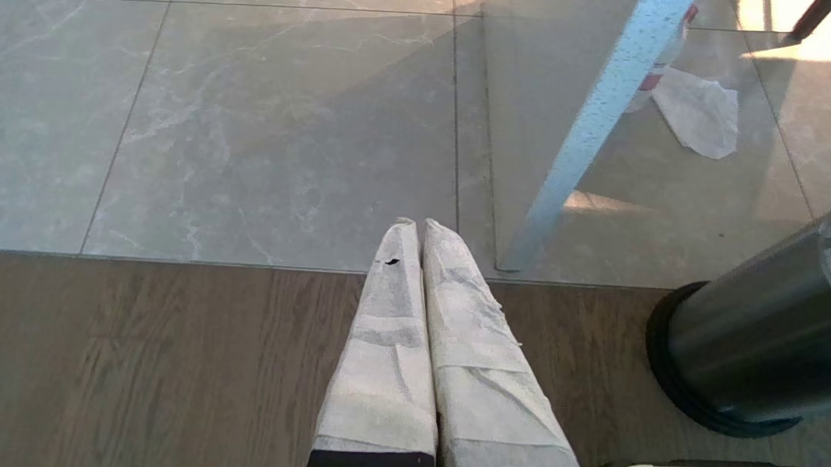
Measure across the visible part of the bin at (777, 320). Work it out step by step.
Physical size ≈ 18.5 cm
Endpoints: (747, 261), (824, 410)
Apparent size = √((824 - 747)² + (410 - 261)²) = 168 px
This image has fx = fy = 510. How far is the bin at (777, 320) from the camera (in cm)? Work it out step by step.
Depth = focal length × physical size / apparent size = 510 × 18.5 / 168 = 56.2 cm
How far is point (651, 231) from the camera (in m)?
0.841
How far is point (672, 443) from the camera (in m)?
0.696
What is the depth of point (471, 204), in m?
0.862
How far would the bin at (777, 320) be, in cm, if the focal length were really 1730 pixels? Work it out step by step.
Depth = focal length × physical size / apparent size = 1730 × 18.5 / 168 = 190.5 cm
